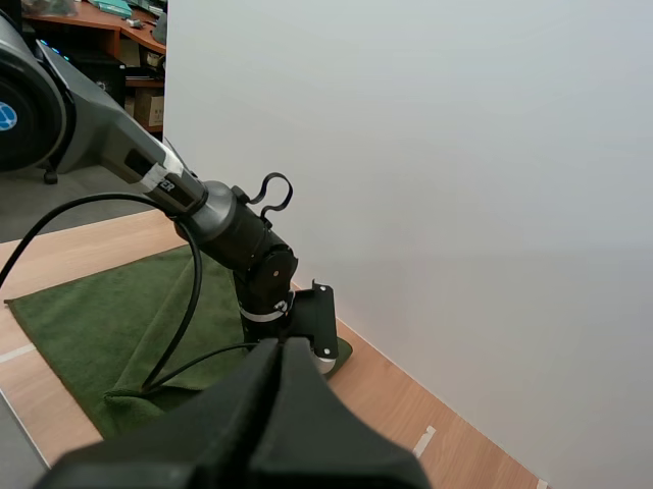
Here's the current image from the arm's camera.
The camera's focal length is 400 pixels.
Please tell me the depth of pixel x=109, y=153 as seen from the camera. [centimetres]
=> It's roughly 30 centimetres from the lens.
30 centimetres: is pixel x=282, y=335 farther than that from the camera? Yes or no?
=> Yes
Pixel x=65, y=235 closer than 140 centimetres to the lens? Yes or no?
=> Yes
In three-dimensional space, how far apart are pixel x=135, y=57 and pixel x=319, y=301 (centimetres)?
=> approx 239 centimetres
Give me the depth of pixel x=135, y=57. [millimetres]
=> I'd say 2262 millimetres.
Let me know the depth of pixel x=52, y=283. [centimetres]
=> It's roughly 58 centimetres from the lens.
